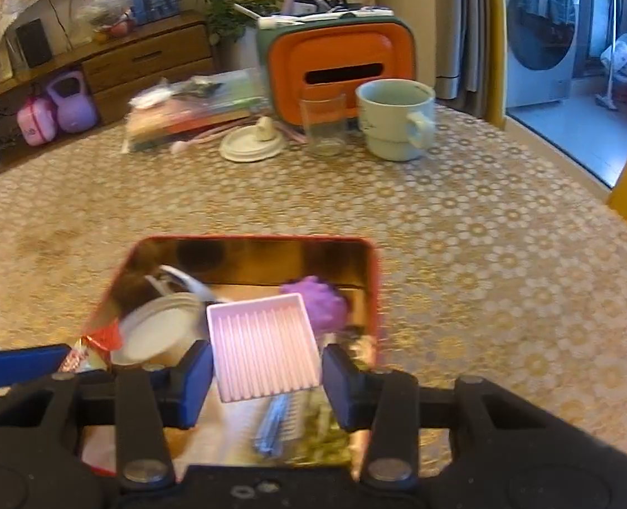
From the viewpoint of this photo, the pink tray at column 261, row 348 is 5.9 inches away.
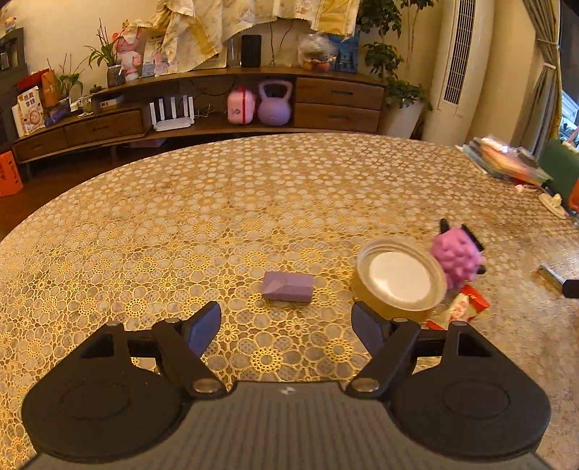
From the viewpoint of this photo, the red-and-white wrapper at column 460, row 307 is 7.0 inches away.
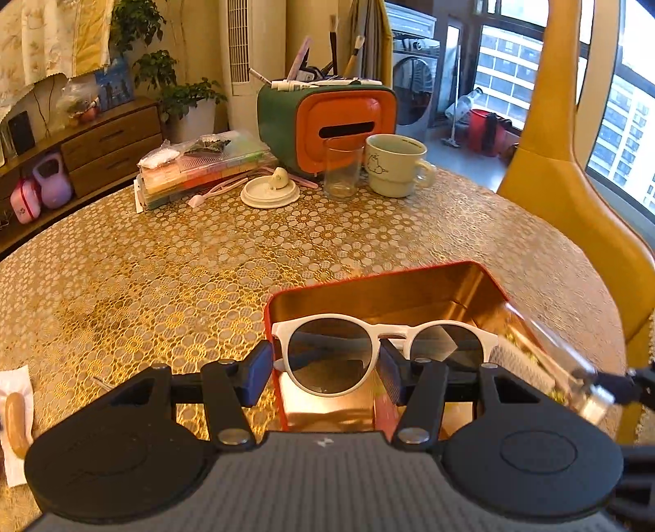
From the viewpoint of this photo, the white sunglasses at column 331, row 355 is 5.7 inches away.
